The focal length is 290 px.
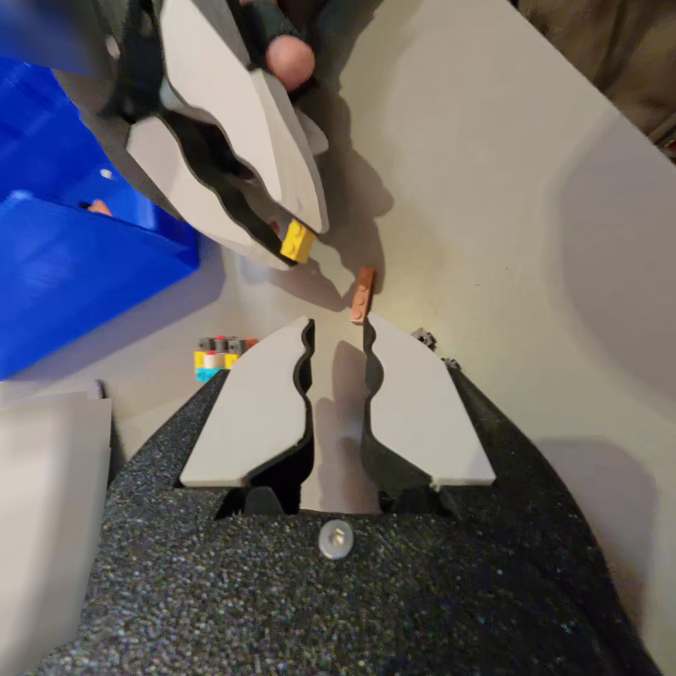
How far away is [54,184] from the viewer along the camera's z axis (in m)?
0.32

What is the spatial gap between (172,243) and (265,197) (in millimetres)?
73

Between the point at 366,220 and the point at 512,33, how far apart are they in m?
0.13

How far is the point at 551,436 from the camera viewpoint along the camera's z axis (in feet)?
0.41

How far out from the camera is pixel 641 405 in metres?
0.12

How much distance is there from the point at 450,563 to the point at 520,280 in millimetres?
135

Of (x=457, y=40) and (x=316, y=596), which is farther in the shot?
(x=457, y=40)

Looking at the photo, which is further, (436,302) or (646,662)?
(436,302)

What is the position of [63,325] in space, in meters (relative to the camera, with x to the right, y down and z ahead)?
(-0.224, -0.010, 0.239)

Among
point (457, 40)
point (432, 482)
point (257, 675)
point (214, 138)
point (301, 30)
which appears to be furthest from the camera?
point (301, 30)

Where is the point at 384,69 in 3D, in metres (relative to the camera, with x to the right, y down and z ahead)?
(0.032, -0.181, 0.198)

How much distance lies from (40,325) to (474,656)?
31.6cm

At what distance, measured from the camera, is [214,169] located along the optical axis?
0.451ft

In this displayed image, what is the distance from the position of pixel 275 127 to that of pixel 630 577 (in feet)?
0.69

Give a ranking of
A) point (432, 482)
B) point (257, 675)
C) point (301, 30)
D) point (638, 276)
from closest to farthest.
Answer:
point (257, 675) → point (432, 482) → point (638, 276) → point (301, 30)

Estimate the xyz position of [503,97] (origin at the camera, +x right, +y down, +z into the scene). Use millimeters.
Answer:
(92, -134, 163)

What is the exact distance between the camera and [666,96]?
0.15 meters

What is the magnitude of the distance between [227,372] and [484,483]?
0.08m

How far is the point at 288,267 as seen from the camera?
13.7 cm

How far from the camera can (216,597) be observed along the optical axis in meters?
0.04

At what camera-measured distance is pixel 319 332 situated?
0.581 feet

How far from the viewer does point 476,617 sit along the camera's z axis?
0.134 feet

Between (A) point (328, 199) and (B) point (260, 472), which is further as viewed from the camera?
(A) point (328, 199)
